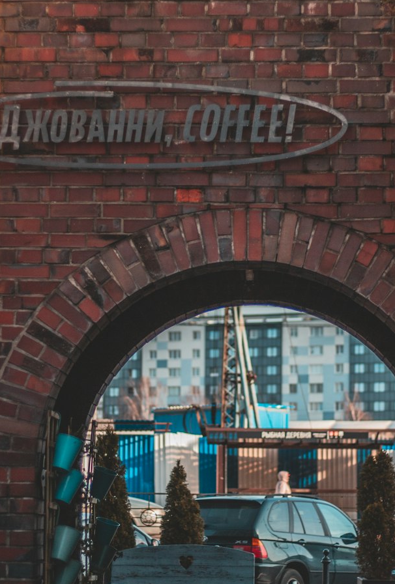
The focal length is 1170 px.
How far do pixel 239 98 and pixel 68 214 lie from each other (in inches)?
47.2

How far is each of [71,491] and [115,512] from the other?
9.38 m

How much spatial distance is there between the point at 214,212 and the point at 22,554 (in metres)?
2.21

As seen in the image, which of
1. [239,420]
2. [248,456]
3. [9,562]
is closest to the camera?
[9,562]

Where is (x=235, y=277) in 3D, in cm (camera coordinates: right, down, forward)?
(29, -11, 887)

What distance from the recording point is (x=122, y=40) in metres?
6.88

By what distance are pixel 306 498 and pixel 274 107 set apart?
34.7ft

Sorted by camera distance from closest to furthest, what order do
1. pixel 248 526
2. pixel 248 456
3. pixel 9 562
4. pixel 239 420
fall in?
pixel 9 562, pixel 248 526, pixel 248 456, pixel 239 420

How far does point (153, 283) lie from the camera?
266 inches

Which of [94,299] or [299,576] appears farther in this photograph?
[299,576]

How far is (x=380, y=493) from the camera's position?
16.0m

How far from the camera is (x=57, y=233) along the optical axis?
22.4 feet

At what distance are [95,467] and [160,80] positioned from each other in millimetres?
2936

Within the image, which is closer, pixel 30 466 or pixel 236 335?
pixel 30 466

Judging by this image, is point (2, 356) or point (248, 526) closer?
point (2, 356)

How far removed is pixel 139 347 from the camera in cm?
925

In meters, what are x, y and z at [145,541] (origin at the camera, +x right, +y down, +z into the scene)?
(-0.84, 3.97, 18.72)

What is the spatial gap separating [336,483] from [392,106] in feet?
84.1

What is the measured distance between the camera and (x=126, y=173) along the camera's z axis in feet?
22.5

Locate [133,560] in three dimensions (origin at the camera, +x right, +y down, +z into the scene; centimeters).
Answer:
(-70, 298, 1305)

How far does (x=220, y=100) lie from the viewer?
6.82 meters

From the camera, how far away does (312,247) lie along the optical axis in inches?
264

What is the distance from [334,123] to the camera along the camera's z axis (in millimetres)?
6787
